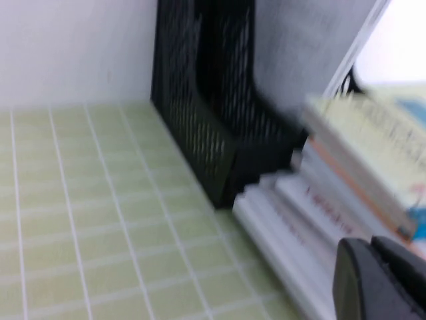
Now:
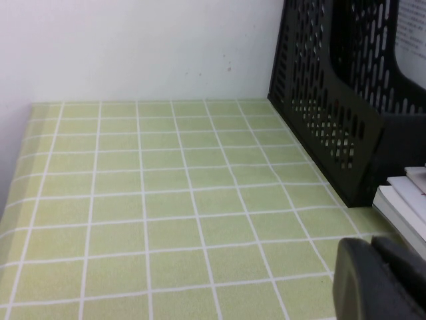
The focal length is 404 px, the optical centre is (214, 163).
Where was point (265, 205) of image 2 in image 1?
[141, 216]
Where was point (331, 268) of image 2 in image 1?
[196, 271]
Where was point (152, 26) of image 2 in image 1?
[22, 32]
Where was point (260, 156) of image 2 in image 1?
[140, 164]
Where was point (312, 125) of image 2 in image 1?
[186, 132]
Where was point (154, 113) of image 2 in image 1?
[31, 121]
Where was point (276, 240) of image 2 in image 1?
[149, 250]
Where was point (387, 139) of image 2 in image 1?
[240, 155]
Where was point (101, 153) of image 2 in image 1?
out of view
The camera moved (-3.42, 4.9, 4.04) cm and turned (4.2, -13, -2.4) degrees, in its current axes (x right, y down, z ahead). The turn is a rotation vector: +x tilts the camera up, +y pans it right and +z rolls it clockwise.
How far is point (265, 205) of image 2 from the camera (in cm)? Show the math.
Same point in image 1: (141, 216)
Lens distortion: small
With the camera's turn undone = (141, 216) rotated by (-4.2, 13, 2.4) degrees = (230, 244)
Parallax in y = 244 - 205 = 39 px
Pixels from centre = 244 - 163 = 81 px
Depth = (focal length * move down - pixels from centre * move ahead) / parallax = (404 * 4.9 - 81 * 4.04) / 39 = (1979.6 - 327.24) / 39 = 1652.36 / 39 = 42.4 cm
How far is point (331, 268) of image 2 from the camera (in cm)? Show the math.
Same point in image 1: (196, 271)
Lens distortion: small
With the camera's turn undone = (196, 271) rotated by (-4.2, 13, 2.4) degrees = (284, 306)
Parallax in x = 284 - 331 = -47 px
Pixels from centre = 284 - 214 = 70 px
Depth = (focal length * move right - pixels from centre * move ahead) / parallax = (404 * (-3.42) - 70 * 4.04) / (-47) = (-1381.68 - 282.8) / (-47) = -1664.48 / (-47) = 35.4 cm
